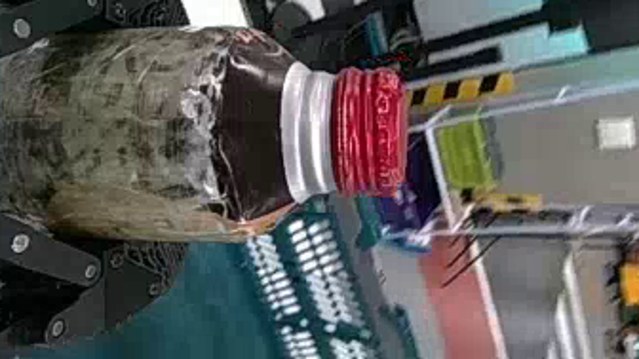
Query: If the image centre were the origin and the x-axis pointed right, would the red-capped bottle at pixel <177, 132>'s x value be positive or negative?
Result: negative
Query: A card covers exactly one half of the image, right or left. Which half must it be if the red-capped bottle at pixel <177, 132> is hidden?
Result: left
